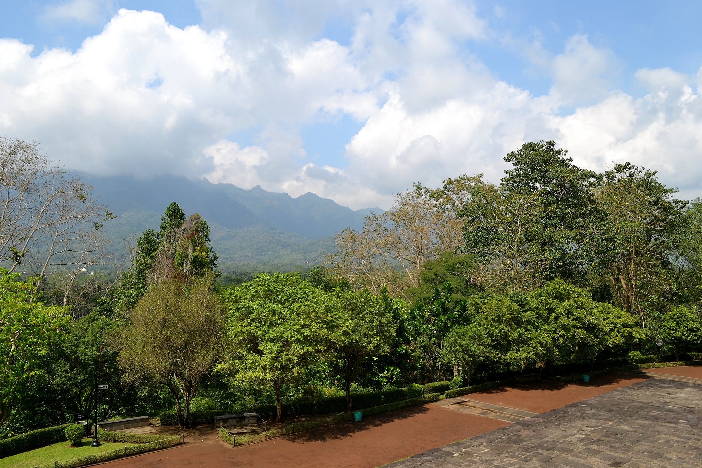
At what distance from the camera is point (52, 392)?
687 inches

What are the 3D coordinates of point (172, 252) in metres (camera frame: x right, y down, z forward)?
(-15.55, 1.61, 33.62)

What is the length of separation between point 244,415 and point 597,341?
758 inches

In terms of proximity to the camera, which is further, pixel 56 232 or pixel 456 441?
pixel 56 232

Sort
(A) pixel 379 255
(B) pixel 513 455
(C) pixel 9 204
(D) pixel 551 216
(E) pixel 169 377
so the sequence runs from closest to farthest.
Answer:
(B) pixel 513 455, (E) pixel 169 377, (C) pixel 9 204, (D) pixel 551 216, (A) pixel 379 255

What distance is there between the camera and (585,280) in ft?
86.4

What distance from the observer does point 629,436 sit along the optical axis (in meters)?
14.0

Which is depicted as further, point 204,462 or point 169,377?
point 169,377

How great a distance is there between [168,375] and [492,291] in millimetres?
18944

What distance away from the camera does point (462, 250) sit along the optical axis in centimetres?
2788

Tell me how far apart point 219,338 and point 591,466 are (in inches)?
547

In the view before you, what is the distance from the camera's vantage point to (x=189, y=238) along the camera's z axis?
34312 millimetres

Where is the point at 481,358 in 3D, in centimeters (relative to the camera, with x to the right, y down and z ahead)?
(691, 659, 2044)

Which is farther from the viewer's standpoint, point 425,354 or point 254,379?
point 425,354

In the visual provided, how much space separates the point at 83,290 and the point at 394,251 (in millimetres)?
25716

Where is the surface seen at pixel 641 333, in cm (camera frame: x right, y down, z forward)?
(1772, 606, 2353)

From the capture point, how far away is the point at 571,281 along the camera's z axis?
25.8 metres

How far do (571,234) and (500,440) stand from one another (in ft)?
49.5

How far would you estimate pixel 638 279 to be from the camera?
29.2 metres

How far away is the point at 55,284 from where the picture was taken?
36719 mm

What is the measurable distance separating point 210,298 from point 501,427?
1367 cm

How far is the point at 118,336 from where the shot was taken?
17875mm

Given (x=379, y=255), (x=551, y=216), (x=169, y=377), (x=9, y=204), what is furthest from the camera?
(x=379, y=255)
